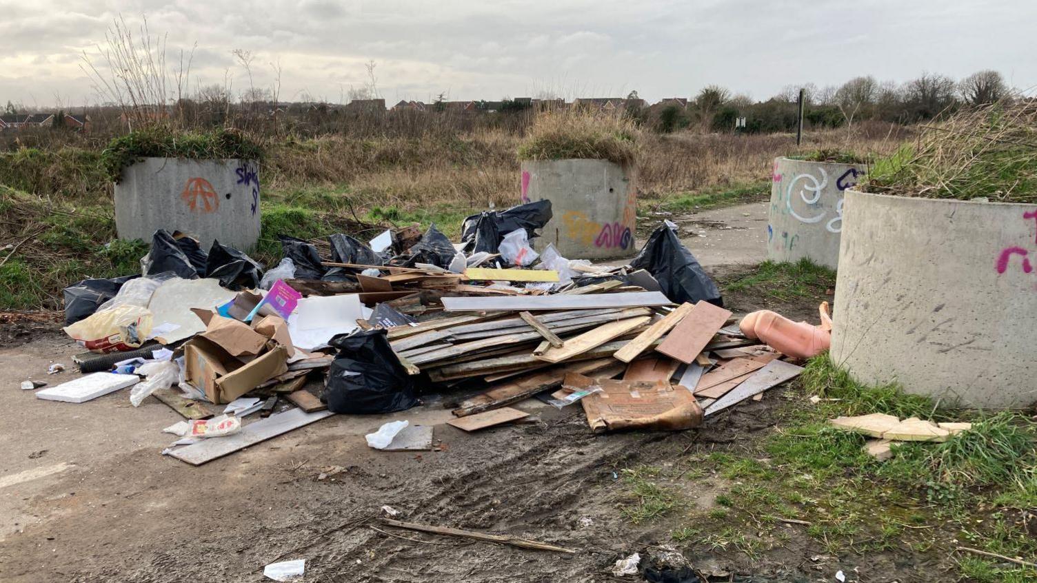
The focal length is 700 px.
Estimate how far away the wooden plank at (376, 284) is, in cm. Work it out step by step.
Opposite edges: (358, 283), (391, 283)
Physical size ≈ 31.9 cm
Apparent size = 391 - 358 = 33 px
Distance from the camera = focal length · physical size / apparent size = 700 · 31.9 / 33 = 676.7 cm
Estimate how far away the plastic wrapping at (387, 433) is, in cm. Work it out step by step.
Opposite edges: (367, 446), (408, 421)
Physical size ≈ 29.4 cm
Apparent size = √((408 - 367)² + (446 - 421)²) = 48 px
Distance from the camera = focal length · physical size / apparent size = 700 · 29.4 / 48 = 428.8 cm
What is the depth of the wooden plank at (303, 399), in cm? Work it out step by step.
Opposite edges: (285, 395), (326, 408)
Physical size ≈ 30.9 cm
Apparent size = √((326 - 285)² + (408 - 395)²) = 43 px
Distance from the camera = focal length · physical size / apparent size = 700 · 30.9 / 43 = 503.0 cm
